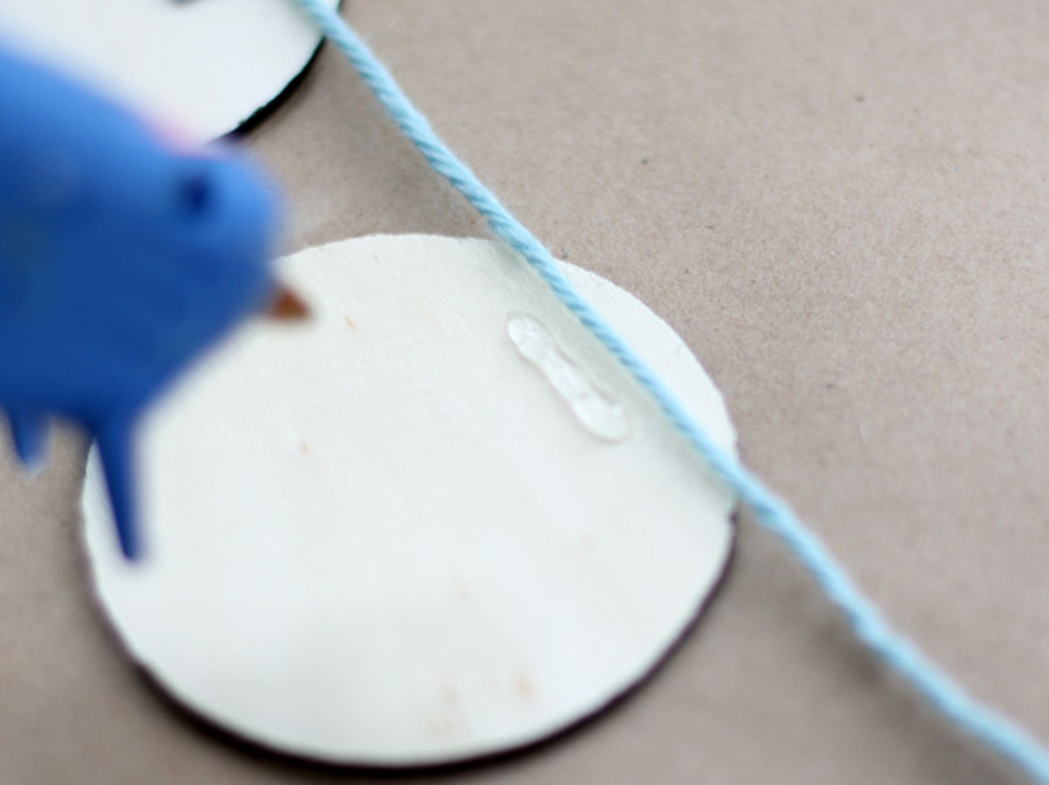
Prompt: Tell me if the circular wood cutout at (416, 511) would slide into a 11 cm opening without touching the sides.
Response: Yes

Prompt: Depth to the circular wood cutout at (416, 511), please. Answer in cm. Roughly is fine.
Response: Estimated at 18 cm.

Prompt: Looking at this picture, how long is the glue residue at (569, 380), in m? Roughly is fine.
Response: It's about 0.02 m long.

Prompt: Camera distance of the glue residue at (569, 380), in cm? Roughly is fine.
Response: About 19 cm from the camera.

